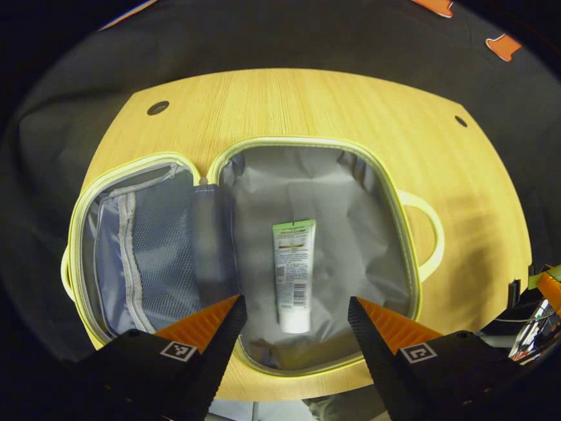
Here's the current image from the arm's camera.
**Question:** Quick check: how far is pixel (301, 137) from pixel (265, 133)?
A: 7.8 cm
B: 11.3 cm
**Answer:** B: 11.3 cm

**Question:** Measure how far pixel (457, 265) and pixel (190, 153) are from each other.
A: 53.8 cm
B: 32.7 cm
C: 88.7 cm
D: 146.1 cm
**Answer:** A: 53.8 cm

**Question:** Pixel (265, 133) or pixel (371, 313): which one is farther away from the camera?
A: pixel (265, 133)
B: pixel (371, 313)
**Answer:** A: pixel (265, 133)

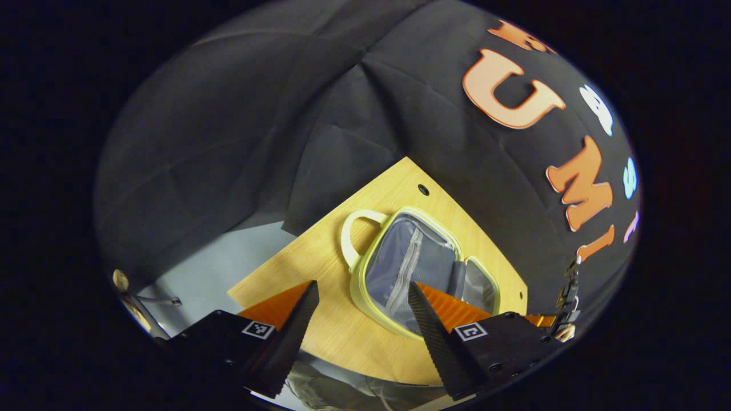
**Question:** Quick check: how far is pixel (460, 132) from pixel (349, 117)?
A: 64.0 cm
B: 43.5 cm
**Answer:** B: 43.5 cm

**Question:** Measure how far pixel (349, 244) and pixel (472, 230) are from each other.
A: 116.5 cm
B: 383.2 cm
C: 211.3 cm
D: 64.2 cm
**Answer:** D: 64.2 cm

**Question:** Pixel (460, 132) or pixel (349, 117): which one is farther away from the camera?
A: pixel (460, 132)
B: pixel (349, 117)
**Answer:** B: pixel (349, 117)

